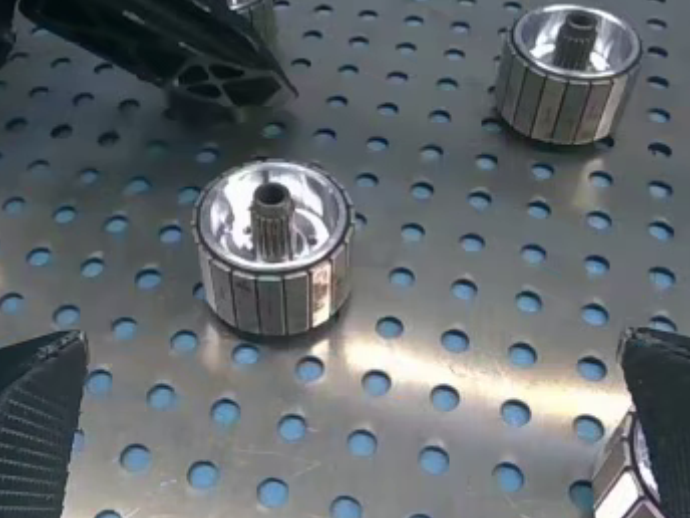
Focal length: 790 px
the spot at pixel column 506, row 167 depth from viewpoint: 0.248 m.
the spot at pixel column 67, row 25 depth from viewpoint: 0.210 m.
the spot at pixel column 63, row 35 depth from viewpoint: 0.216 m.
the spot at pixel column 498, row 227 depth from viewpoint: 0.232 m.
the spot at pixel column 221, row 191 depth from viewpoint: 0.199 m.
the spot at pixel column 402, row 65 depth from viewpoint: 0.279 m.
